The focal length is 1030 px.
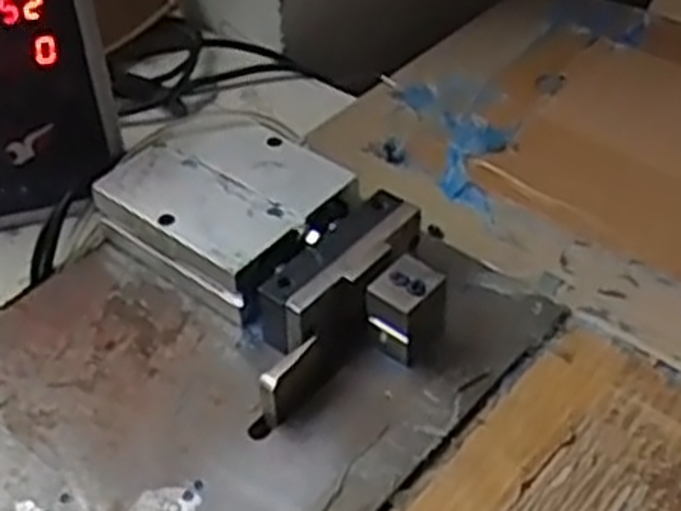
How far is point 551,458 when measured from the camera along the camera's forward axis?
476 mm

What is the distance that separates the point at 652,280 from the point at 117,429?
28.8 centimetres

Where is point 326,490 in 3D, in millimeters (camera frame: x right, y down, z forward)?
(-7, 104, 455)

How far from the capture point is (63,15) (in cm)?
52.0

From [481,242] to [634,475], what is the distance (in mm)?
161

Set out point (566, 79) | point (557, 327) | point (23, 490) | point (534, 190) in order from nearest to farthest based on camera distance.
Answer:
1. point (23, 490)
2. point (557, 327)
3. point (534, 190)
4. point (566, 79)

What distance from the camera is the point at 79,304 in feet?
1.785

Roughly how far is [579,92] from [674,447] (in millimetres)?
286

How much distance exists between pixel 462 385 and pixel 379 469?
6.4 cm

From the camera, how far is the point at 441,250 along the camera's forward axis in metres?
0.570

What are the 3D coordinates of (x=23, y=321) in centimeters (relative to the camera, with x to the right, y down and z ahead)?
(-16.8, 3.5, 53.6)

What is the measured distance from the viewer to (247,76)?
2.332 feet

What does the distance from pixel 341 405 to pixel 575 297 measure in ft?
0.465

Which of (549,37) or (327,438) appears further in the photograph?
(549,37)

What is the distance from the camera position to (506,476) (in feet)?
1.529

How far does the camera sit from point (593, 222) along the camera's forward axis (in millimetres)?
594

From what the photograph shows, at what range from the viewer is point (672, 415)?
0.492 meters

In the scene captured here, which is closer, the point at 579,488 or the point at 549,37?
the point at 579,488

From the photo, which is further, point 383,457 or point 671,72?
point 671,72

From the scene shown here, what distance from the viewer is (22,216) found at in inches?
23.89

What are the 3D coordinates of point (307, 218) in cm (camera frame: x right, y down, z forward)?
(-1.7, -1.9, 53.1)

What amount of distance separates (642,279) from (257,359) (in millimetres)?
208

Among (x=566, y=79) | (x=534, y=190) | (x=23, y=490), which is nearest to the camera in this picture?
(x=23, y=490)
